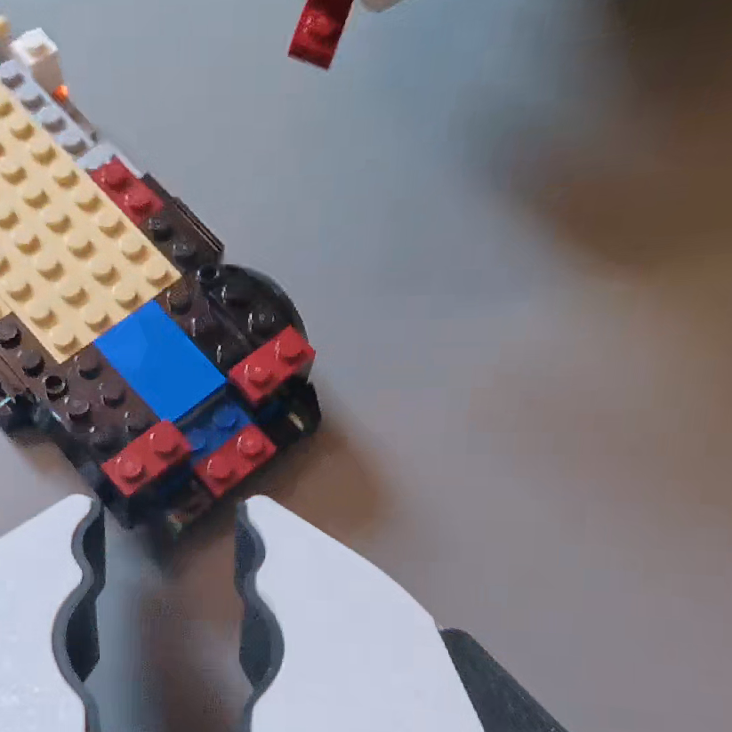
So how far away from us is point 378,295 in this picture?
188 millimetres.
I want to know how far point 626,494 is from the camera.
177 millimetres.
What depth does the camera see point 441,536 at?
161 millimetres.
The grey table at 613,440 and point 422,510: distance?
47 millimetres.
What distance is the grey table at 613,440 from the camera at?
183 millimetres.
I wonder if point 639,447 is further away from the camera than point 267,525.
Yes.
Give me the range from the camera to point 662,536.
173 millimetres.
